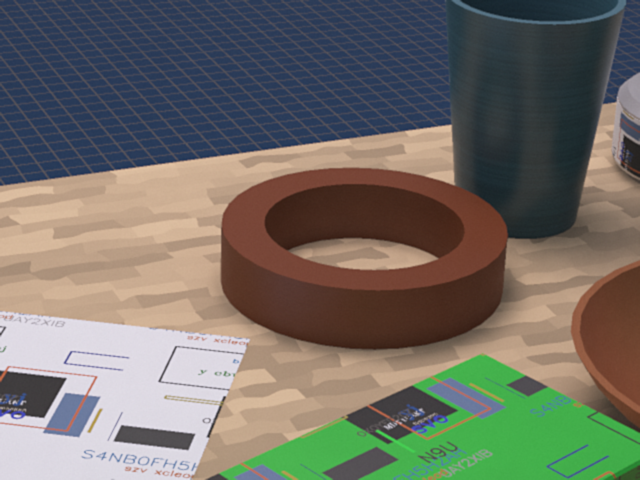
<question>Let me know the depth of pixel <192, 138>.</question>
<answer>2.69 m</answer>
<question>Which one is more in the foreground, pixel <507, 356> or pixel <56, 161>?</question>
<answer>pixel <507, 356></answer>
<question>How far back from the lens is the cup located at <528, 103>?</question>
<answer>0.75 m</answer>
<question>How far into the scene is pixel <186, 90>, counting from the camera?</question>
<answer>2.85 m</answer>
